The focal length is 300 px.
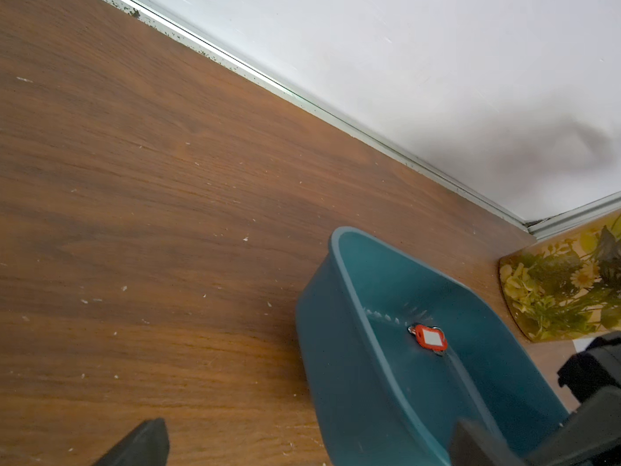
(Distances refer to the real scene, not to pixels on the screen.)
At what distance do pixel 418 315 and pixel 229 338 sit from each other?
0.711 feet

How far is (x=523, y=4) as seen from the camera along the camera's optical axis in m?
0.312

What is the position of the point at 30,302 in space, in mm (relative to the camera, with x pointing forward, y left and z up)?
(149, 148, -34)

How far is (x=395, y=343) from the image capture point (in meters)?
0.289

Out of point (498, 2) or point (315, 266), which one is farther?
point (498, 2)

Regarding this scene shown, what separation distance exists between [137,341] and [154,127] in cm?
15.3

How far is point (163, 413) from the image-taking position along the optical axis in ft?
0.532

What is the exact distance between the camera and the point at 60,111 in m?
0.200

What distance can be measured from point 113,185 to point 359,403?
0.200 m

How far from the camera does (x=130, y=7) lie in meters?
0.275

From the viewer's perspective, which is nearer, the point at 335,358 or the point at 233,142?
the point at 335,358

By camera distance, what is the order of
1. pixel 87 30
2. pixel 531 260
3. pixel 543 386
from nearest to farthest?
1. pixel 87 30
2. pixel 543 386
3. pixel 531 260

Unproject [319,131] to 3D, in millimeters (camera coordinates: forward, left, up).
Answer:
(362, -10, 111)

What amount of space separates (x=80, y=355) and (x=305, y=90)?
1.110 feet

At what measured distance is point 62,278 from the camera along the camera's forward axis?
162 mm

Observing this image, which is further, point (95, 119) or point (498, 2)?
point (498, 2)

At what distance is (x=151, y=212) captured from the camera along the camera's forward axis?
207mm

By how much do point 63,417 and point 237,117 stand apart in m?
0.250

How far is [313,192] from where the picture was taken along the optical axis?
0.315m

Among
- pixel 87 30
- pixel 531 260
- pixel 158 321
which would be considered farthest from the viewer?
pixel 531 260

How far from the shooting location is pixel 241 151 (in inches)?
11.02

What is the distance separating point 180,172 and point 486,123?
0.418 meters

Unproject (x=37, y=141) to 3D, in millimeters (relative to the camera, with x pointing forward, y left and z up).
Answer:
(183, 170, 53)
